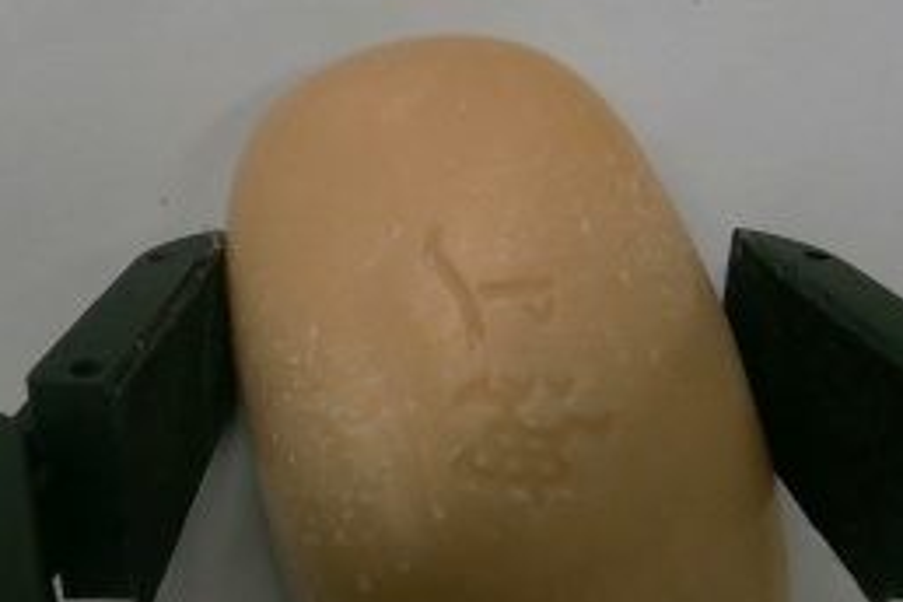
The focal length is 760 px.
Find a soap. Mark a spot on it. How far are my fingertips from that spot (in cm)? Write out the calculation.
Where the fingertips would meet: at (464, 281), depth ≈ 11.2 cm
Soap: at (516, 467), depth ≈ 6.6 cm
Ahead = object depth - fingertip depth = 6.6 - 11.2 = -4.6 cm
Right of the fingertips ≈ 0.0 cm
Down from the fingertips ≈ 1.3 cm
Distance = √(ahead² + right² + down²) = √((-4.6)² + 0.0² + 1.3²) = 4.8 cm
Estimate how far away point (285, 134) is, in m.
0.083
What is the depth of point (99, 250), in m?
0.109
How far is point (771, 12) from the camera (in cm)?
12.3
